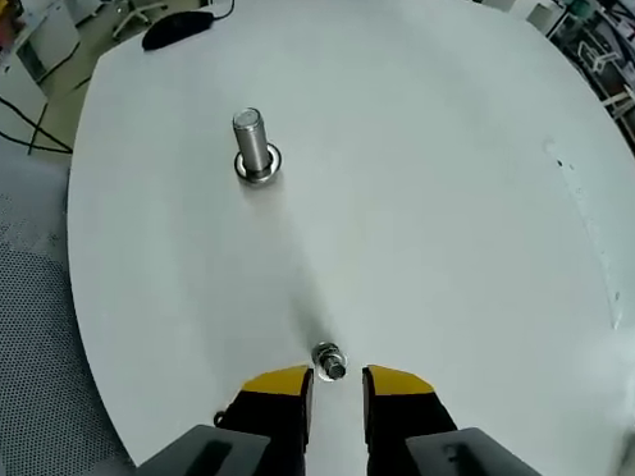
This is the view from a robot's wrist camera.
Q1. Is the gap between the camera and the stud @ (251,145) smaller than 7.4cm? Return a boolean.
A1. false

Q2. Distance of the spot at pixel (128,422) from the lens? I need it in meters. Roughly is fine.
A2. 0.15m

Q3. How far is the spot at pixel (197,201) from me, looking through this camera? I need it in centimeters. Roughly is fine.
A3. 21cm

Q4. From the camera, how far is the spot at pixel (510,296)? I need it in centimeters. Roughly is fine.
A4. 20cm

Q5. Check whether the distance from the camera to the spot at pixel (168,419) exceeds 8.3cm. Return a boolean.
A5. true

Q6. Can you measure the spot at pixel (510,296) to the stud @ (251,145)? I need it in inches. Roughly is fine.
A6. 10in

